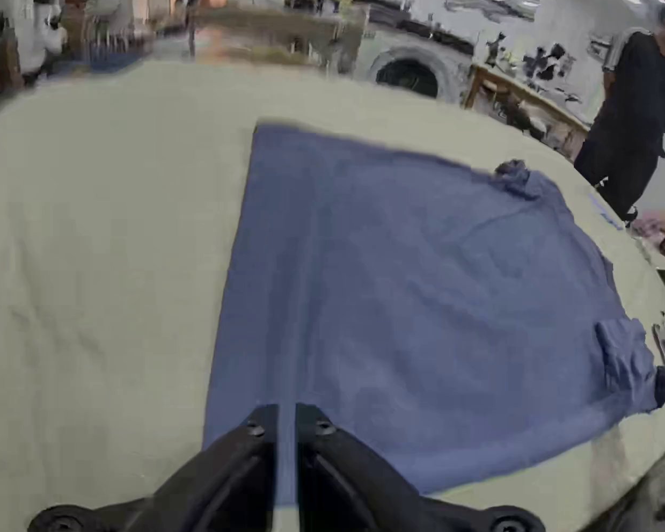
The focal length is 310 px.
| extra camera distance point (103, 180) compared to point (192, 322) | 2.8 inches |
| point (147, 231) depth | 9.4 inches |
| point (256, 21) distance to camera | 44.1 inches |
